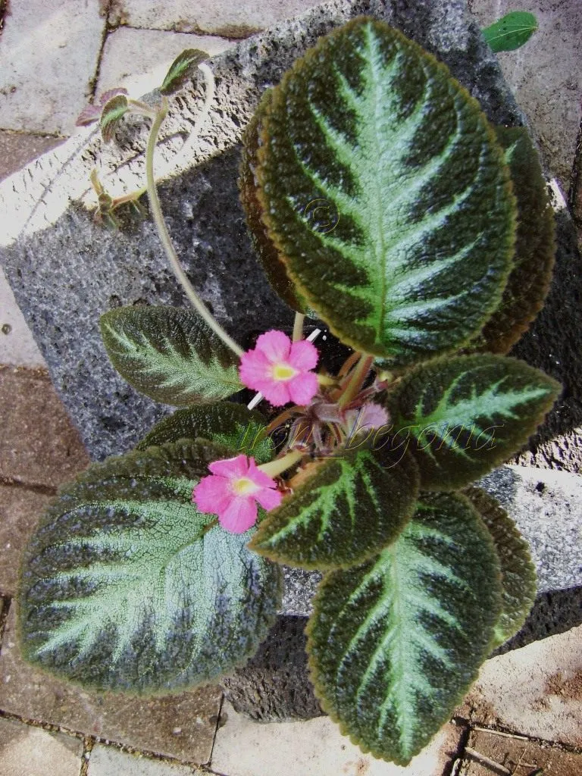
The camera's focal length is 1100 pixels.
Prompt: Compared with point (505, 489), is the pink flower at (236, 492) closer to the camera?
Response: Yes.

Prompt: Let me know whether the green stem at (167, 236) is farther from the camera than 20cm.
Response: Yes.

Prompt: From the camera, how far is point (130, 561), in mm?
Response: 373mm.

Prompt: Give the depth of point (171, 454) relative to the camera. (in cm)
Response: 37.4cm.

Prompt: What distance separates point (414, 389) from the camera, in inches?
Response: 13.7in.

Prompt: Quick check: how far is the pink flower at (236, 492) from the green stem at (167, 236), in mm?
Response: 100mm.

